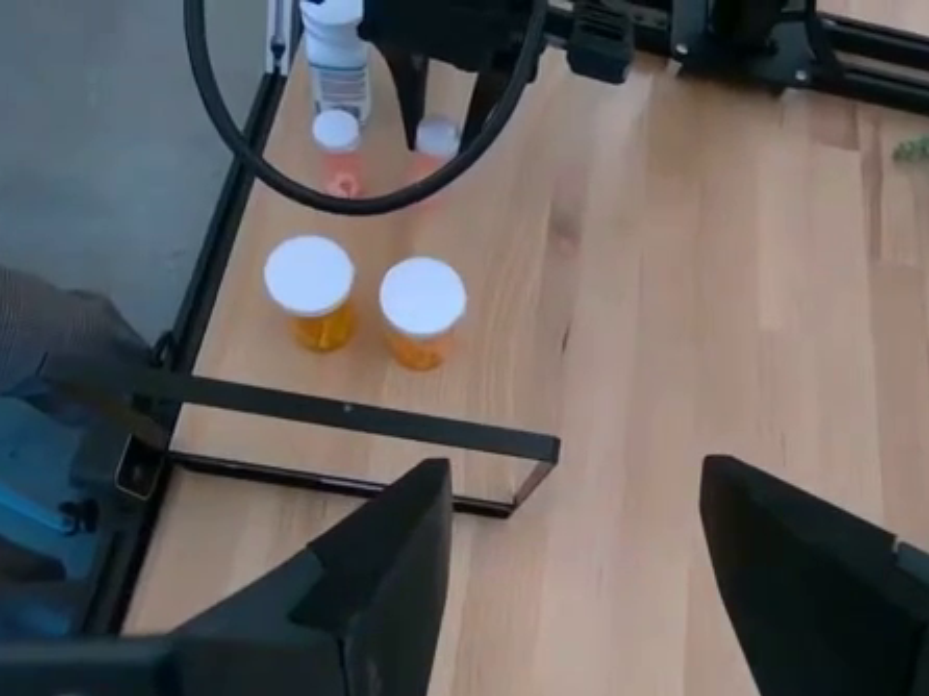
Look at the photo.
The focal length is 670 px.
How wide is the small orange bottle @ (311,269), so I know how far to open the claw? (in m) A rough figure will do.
0.04 meters
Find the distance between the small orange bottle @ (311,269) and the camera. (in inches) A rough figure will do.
14 inches
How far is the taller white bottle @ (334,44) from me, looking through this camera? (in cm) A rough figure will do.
40 centimeters
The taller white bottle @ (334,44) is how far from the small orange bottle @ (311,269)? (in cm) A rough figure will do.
15 centimeters
